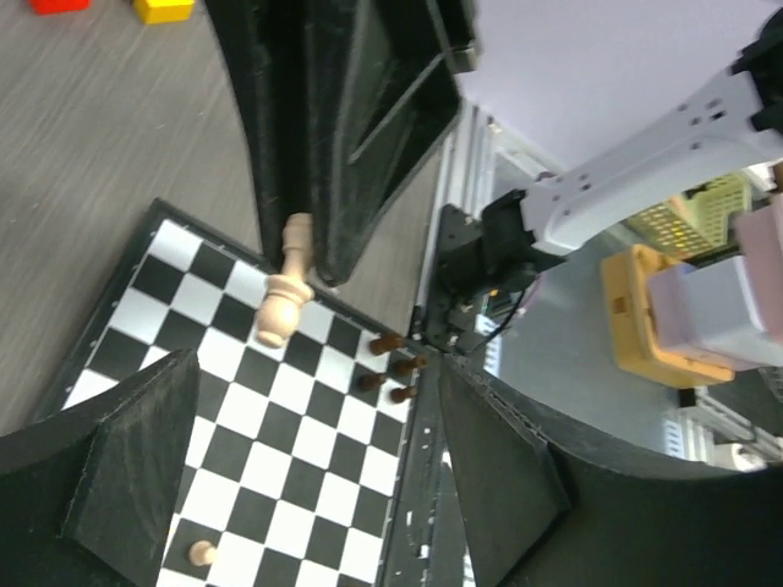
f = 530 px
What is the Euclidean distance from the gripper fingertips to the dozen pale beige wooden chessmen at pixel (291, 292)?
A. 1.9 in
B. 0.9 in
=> B
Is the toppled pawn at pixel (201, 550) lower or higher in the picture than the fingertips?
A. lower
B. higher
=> A
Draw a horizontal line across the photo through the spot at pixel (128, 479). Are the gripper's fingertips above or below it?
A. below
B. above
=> B
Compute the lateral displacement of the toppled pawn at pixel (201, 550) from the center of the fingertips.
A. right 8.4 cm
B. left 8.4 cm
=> B
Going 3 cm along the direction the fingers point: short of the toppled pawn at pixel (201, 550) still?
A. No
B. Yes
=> A
